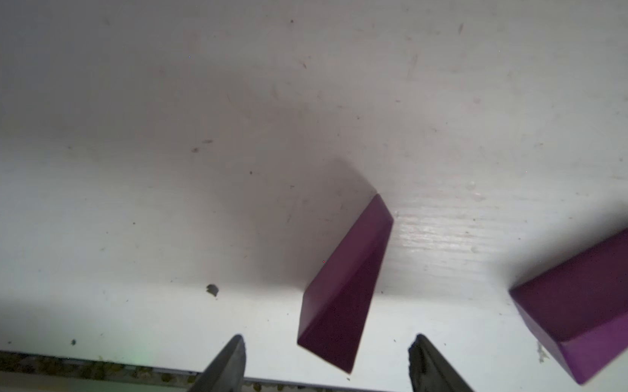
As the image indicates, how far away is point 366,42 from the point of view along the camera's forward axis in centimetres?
9.2

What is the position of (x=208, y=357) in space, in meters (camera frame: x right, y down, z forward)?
(-0.058, 0.083, 0.141)

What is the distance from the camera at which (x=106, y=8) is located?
9.6 centimetres

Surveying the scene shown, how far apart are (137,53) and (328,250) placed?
0.105 metres

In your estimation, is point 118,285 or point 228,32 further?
point 118,285

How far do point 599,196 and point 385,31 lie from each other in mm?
109

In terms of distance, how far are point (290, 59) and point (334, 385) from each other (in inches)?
6.14

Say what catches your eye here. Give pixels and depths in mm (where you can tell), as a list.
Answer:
- purple wedge [346,278]
- table [122,216]: 120 mm

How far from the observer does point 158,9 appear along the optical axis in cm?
9.5

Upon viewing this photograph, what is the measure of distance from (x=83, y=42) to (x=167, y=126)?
38 millimetres

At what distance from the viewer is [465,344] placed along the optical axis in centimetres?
12.7

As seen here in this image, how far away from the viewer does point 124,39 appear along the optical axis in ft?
0.324

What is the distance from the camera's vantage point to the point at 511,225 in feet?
0.351

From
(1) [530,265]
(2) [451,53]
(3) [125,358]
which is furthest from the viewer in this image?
(3) [125,358]

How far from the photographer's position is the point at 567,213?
0.103 m

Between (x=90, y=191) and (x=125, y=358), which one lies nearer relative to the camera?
(x=90, y=191)

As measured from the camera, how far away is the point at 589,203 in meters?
0.101

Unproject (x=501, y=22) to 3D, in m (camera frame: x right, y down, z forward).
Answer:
(0.065, -0.057, 0.087)
